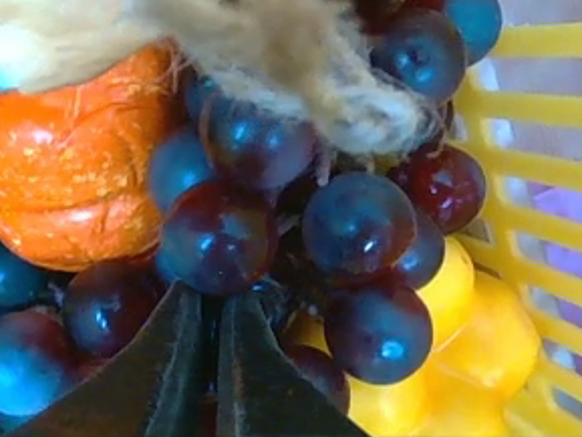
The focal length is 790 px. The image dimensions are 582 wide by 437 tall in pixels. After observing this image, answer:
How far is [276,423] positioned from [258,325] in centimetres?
3.8

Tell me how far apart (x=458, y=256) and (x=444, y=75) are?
5.3 centimetres

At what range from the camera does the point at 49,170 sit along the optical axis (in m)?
0.15

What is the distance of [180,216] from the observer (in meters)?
0.13

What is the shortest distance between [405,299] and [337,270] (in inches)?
0.56

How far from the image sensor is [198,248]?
131 mm

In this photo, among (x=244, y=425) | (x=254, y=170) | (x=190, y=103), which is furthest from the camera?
(x=190, y=103)

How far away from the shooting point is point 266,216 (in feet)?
0.44

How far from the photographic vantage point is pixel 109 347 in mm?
151

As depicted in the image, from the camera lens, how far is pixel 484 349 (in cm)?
17.6

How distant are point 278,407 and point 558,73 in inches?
4.05

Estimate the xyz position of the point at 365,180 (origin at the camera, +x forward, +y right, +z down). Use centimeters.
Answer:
(13.7, 1.3, -0.7)

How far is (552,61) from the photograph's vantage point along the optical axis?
0.16 metres

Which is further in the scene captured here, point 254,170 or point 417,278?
point 417,278

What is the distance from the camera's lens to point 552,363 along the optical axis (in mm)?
201

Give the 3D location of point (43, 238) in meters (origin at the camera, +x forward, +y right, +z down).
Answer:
(0.162, -0.052, 0.004)

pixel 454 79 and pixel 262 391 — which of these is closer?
pixel 262 391

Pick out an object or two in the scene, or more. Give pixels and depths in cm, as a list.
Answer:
- grapes [359,226]: 13.2 cm
